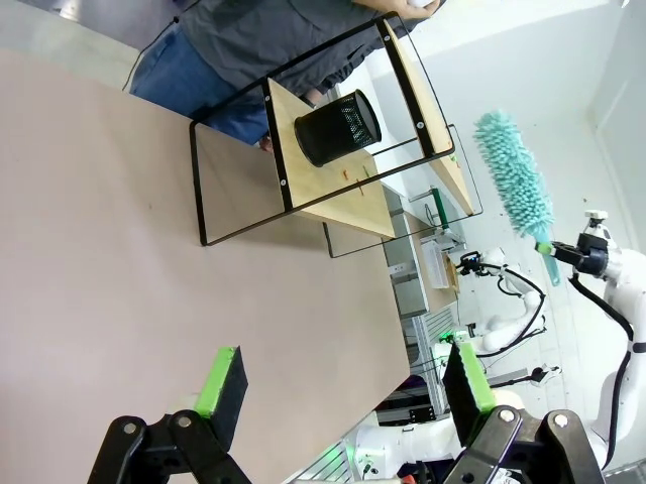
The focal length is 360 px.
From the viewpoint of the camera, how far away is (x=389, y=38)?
0.390m

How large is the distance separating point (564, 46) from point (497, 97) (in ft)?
3.150

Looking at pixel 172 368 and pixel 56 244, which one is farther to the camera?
pixel 172 368

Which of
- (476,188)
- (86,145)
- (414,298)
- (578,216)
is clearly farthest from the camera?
(476,188)

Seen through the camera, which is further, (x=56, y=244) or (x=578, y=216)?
(x=578, y=216)

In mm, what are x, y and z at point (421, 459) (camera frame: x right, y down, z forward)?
(268, 586, 945)

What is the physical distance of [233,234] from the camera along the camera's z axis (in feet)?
1.629

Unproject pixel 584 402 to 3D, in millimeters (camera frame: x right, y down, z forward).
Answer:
(3015, 1683, 3347)

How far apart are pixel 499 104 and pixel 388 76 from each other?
1.440 metres

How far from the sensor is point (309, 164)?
0.516 metres

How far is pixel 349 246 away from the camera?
1.029m

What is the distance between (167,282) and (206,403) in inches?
15.13

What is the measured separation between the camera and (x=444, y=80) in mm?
2915

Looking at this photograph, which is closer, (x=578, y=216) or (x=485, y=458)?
(x=485, y=458)

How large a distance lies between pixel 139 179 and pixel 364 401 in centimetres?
69.3

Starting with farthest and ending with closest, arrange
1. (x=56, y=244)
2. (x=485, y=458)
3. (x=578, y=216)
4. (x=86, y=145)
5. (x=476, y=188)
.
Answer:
(x=476, y=188) → (x=578, y=216) → (x=86, y=145) → (x=56, y=244) → (x=485, y=458)

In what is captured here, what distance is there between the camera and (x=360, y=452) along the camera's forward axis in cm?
99.2

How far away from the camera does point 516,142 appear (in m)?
0.639

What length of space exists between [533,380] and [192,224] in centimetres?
256.5

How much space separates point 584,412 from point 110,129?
484.4 centimetres

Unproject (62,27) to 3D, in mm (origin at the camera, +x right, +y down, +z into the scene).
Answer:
(-1323, -1151, 1160)

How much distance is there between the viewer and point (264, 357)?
1.896 ft

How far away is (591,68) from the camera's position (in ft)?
8.604
